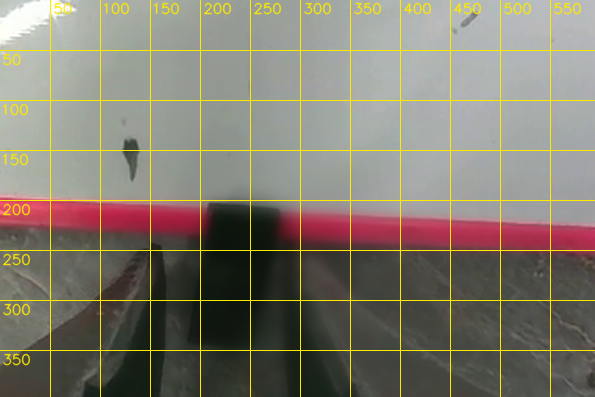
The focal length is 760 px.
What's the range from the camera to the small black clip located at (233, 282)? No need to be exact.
14 centimetres

